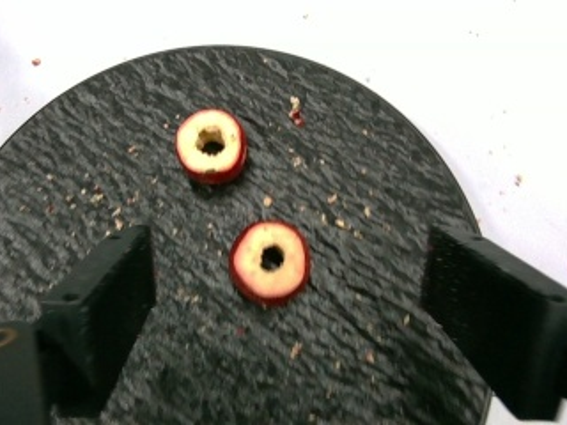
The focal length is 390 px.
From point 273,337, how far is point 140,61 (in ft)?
0.434

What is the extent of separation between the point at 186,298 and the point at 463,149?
0.459ft

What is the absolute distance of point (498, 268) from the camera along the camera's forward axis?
0.259ft

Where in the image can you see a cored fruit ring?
[270,261]

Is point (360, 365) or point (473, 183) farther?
point (473, 183)

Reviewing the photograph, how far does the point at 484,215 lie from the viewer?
17.4 cm

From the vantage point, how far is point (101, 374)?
0.066 m

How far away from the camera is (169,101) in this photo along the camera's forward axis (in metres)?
0.169

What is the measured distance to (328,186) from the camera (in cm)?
16.3

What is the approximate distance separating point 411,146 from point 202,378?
12.3 cm

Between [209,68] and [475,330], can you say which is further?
[209,68]

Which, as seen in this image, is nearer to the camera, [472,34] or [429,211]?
[429,211]

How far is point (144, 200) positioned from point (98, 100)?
1.98 inches

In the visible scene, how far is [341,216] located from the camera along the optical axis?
16.0 cm

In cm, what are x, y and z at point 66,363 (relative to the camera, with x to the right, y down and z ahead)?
(-3.7, 2.6, 6.2)

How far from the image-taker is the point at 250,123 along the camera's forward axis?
0.554 feet

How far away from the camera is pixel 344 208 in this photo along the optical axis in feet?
0.526

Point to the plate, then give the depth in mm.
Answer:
[100,193], 161 mm

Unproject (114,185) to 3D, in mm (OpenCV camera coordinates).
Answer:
(-74, -12, 162)
